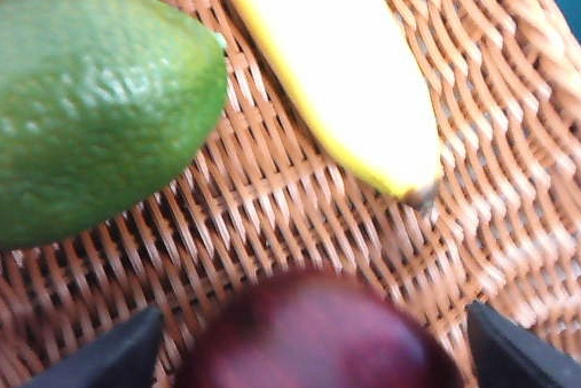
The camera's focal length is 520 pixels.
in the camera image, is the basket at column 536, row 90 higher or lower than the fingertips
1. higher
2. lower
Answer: 1
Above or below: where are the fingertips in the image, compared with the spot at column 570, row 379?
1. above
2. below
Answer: 1
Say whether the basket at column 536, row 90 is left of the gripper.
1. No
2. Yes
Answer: 1
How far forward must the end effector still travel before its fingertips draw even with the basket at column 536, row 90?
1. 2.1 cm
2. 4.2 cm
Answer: 2
